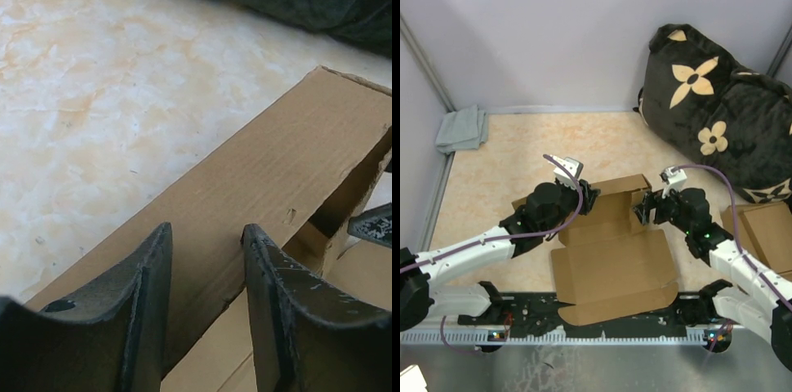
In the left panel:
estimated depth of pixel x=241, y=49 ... 0.468 m
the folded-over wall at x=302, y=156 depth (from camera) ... 0.183 m
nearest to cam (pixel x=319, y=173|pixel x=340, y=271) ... Pixel x=319, y=173
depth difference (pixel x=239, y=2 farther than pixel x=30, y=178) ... 0.117 m
